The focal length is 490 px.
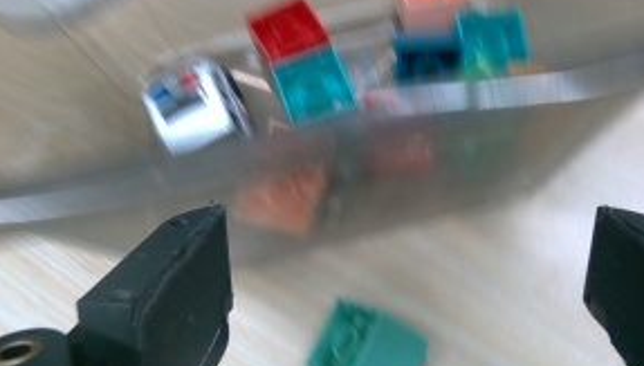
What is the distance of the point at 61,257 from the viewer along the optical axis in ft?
0.784

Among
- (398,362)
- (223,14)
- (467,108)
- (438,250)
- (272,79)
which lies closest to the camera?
(467,108)

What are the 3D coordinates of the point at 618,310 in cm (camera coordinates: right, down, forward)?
(5.2, 2.3, 8.1)

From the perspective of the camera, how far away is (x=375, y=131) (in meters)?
0.099

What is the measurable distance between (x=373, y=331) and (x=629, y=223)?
0.372ft

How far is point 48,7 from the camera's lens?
294 millimetres

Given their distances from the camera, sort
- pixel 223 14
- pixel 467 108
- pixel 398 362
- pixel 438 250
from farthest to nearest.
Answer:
1. pixel 223 14
2. pixel 438 250
3. pixel 398 362
4. pixel 467 108

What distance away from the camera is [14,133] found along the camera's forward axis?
0.271 m

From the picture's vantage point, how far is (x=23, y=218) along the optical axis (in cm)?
10.2

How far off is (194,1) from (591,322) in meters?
0.267

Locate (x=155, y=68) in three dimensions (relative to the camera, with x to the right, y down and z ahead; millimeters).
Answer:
(-89, -62, 275)

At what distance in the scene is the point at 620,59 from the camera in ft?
0.322

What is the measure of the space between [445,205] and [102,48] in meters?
0.209

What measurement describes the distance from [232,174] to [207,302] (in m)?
0.028

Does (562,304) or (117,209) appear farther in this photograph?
(562,304)

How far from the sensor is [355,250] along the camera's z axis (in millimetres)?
221

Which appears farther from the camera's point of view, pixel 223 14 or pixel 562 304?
pixel 223 14

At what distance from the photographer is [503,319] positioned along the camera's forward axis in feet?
0.659

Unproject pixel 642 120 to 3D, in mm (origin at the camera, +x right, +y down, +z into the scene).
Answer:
(159, -31, 229)

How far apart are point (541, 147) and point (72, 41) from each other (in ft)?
0.853

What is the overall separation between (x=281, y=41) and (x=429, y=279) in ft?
0.438

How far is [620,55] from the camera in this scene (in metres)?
0.098

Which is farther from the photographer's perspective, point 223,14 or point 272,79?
point 223,14
